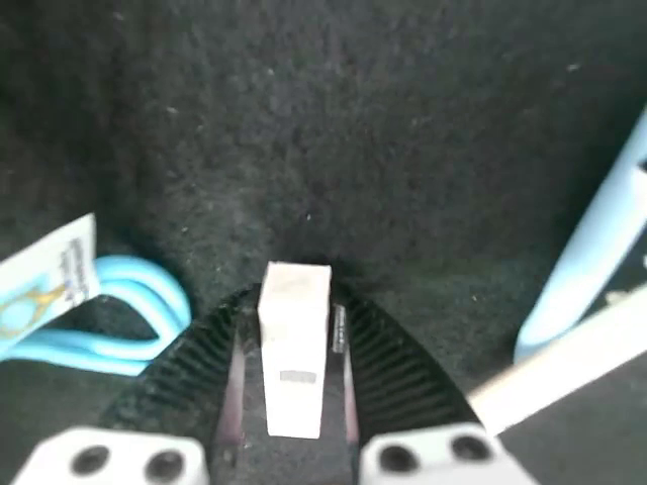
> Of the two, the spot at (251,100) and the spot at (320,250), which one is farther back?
the spot at (320,250)
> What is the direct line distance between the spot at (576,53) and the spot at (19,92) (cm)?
approx 12.0 cm
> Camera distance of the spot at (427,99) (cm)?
Depth: 10.0 cm.
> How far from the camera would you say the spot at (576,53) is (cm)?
It's about 9.3 cm away.
